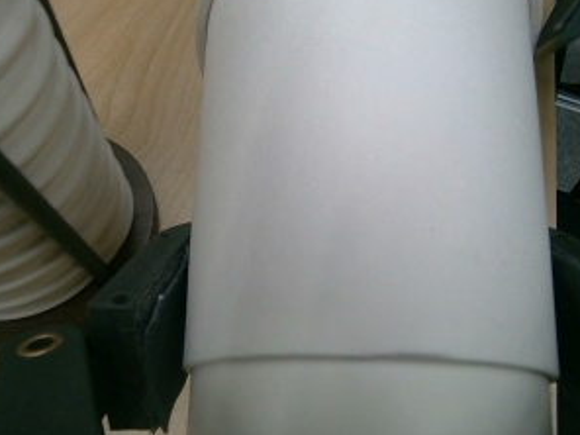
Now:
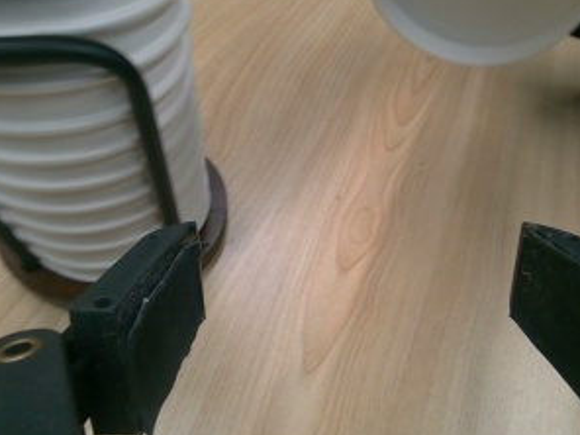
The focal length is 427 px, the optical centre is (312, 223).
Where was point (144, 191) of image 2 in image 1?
[27, 228]
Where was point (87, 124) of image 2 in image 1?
out of view
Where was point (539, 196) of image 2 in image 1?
hidden
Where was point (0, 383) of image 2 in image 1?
on the gripper
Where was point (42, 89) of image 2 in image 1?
out of view
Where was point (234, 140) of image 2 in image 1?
[160, 123]
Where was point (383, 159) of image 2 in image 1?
hidden
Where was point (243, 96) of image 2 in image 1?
[168, 68]
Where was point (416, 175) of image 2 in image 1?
hidden
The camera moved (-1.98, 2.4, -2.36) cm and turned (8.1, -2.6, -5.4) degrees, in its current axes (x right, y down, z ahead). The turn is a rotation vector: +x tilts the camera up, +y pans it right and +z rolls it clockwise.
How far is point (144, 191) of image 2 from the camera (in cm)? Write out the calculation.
Match in image 1: (27, 228)
Lens distortion: small
With the camera's turn undone = (27, 228) rotated by (-8.1, 2.6, 5.4) degrees = (50, 262)
Disparity in x = 50 - 144 = -94 px
Pixels from centre = 50 - 312 = -262 px
Depth = (focal length * move right - pixels from centre * move ahead) / disparity = (427 * (-1.98) - (-262) * (-2.36)) / (-94) = (-845.46 - 618.32) / (-94) = -1463.78 / (-94) = 15.6 cm
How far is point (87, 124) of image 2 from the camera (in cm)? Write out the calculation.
Match in image 1: out of view, so can't triangulate
Depth by eye: about 12.1 cm
